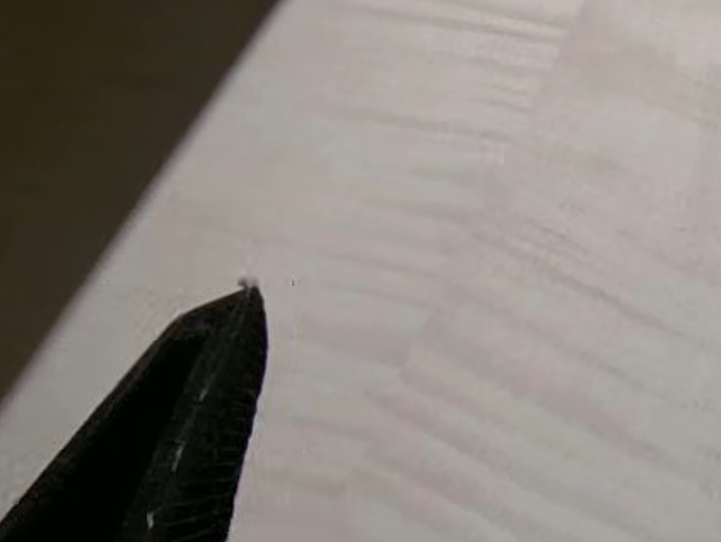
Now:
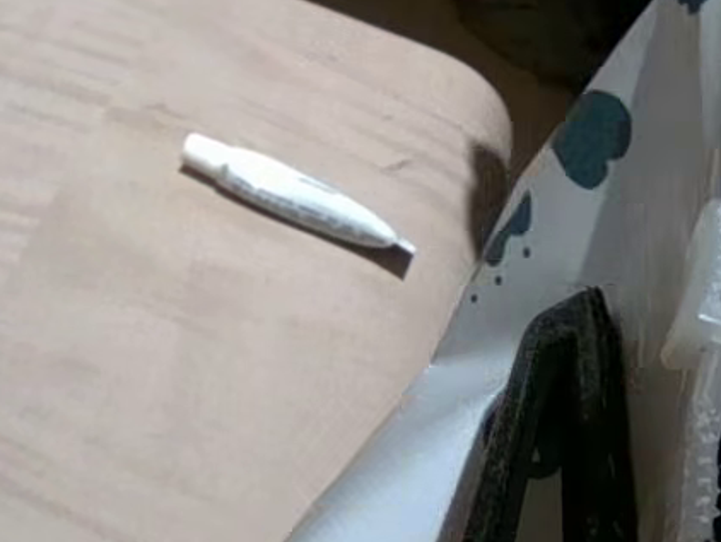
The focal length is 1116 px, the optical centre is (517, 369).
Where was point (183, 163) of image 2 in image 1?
out of view
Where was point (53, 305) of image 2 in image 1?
[583, 109]
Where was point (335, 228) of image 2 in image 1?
out of view
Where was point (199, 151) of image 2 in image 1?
out of view
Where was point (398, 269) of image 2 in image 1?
out of view
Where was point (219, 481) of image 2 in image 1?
out of view
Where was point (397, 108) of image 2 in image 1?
out of view
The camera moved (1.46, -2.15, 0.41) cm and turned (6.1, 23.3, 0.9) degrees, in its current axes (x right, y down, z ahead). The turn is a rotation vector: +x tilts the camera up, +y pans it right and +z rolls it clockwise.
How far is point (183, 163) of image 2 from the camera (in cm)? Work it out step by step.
Match in image 1: out of view, so can't triangulate
Depth by eye ≈ 33.4 cm
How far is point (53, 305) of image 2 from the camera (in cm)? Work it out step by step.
Match in image 1: (583, 109)
Lens distortion: small
Without the rotation = (583, 109) rotated by (-6.1, -23.3, -0.9) degrees = (112, 224)
Shift in y = 224 - 305 = -81 px
Pixels from centre = 224 - 369 = -145 px
Depth = (focal length · move down - pixels from centre · move ahead) / shift = (1116 · (-2.15) - (-145) · 0.41) / (-81) = (-2399.4 - (-59.45)) / (-81) = -2339.95 / (-81) = 28.9 cm
